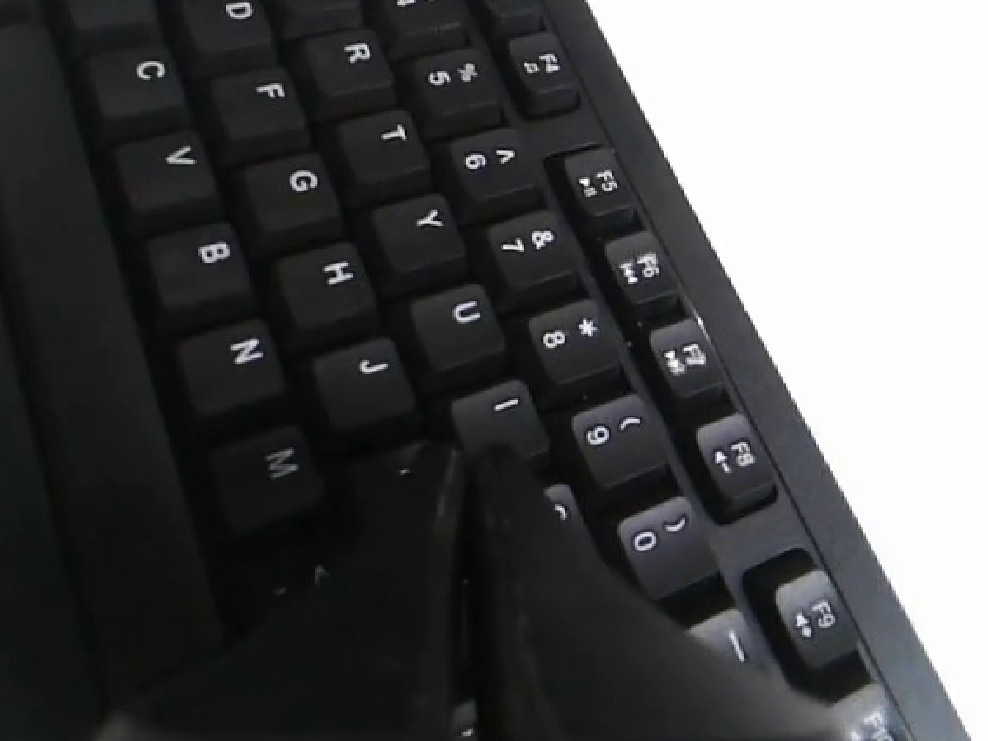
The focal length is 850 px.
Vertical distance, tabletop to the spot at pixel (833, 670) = 1.0 inches
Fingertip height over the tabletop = 1.5 inches
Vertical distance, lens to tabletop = 6.3 inches
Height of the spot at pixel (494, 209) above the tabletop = 0.8 inches
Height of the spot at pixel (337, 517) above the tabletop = 0.8 inches
